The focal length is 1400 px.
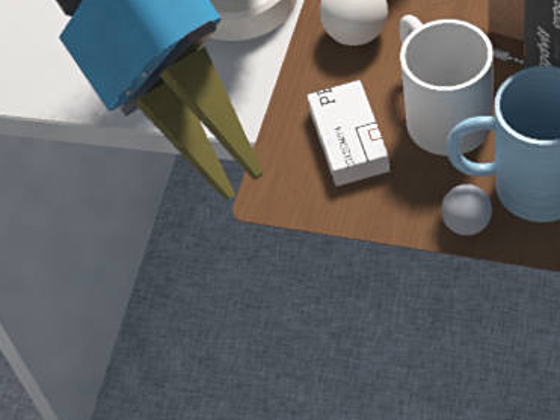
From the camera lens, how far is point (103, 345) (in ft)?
6.055

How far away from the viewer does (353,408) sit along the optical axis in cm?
178.8

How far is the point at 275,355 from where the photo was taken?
1.846 m

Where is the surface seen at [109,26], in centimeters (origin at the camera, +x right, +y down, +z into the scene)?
(-9.6, -10.3, 79.2)

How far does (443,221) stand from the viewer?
108.0 cm

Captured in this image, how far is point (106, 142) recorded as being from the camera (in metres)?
1.195

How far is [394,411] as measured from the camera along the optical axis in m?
1.778

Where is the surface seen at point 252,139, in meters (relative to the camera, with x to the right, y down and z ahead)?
(-0.022, -0.057, 1.150)

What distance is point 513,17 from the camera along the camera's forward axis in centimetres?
115.1

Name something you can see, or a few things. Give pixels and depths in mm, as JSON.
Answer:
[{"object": "ball", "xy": [467, 209], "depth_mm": 1041}, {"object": "mug", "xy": [446, 65], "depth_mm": 1125}]

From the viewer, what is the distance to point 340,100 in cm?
113.0
